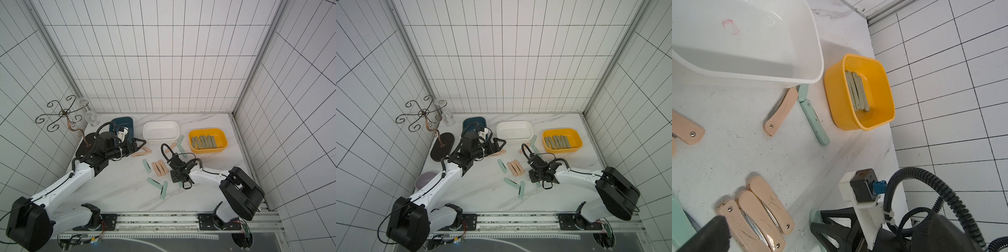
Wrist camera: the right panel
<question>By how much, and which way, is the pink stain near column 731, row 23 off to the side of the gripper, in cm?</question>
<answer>left by 14.0</answer>
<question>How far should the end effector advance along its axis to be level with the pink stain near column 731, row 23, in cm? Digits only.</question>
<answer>27.1</answer>
